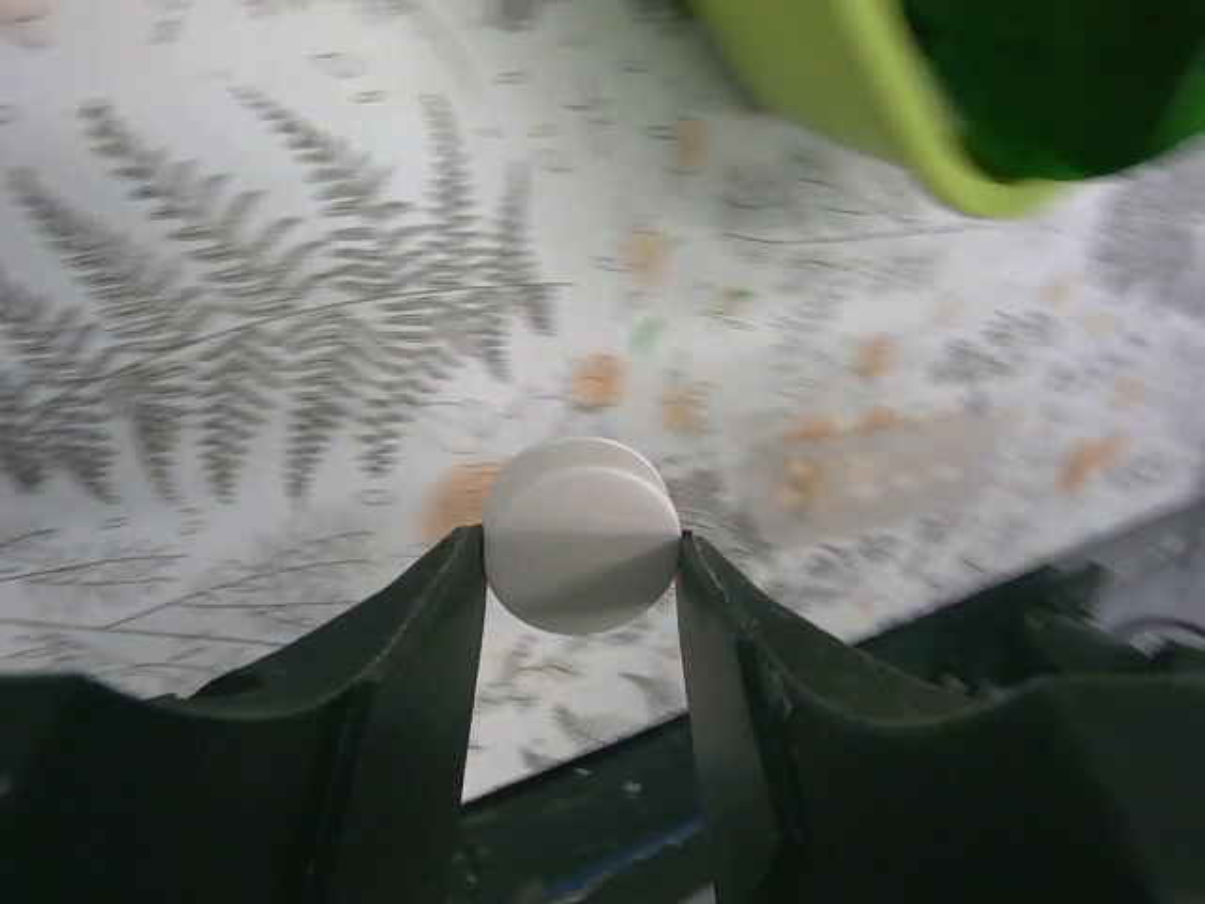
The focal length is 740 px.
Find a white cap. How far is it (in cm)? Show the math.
Pixel: (584, 532)
Opposite edges: (484, 535), (680, 535)
Size in the image = 680 − 484 = 196 px
Real size ≈ 3.7 cm
Distance from the camera = focal length × real size / size in the image = 740 × 3.7 / 196 = 14.0 cm
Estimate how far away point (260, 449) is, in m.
0.19
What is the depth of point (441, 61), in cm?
17.7
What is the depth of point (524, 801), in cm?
29.3
